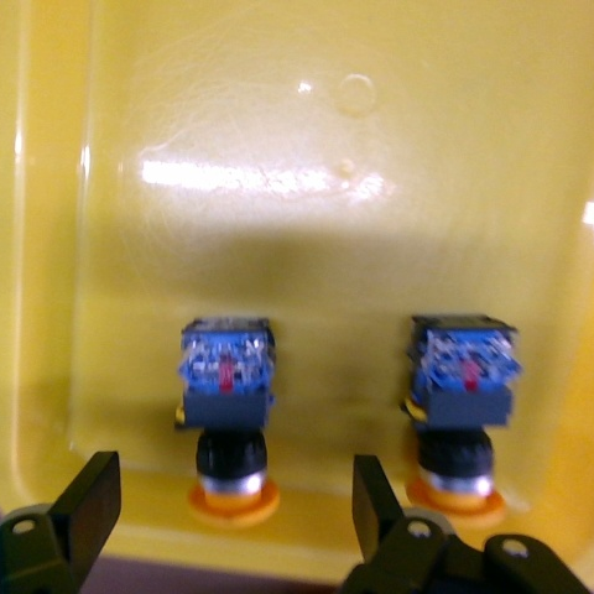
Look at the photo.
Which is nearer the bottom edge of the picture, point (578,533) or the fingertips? Point (578,533).
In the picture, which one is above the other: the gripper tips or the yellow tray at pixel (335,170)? The yellow tray at pixel (335,170).
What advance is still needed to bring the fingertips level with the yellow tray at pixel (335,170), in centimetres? 4.3 cm.
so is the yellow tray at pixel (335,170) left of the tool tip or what No.
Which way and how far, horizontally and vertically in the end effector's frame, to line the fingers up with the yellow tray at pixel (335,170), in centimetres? 3.7 cm to the right, 10.8 cm up.
